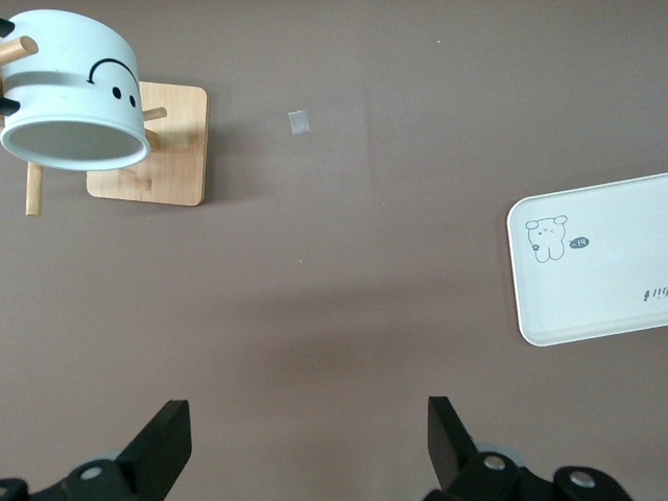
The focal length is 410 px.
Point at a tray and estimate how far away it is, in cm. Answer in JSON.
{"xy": [588, 245], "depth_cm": 57.3}
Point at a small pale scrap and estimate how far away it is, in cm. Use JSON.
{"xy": [297, 117], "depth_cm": 55.4}
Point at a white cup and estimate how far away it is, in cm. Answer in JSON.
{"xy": [77, 120], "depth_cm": 27.0}
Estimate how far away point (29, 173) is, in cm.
33.0
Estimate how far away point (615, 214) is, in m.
0.567
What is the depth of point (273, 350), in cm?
59.4
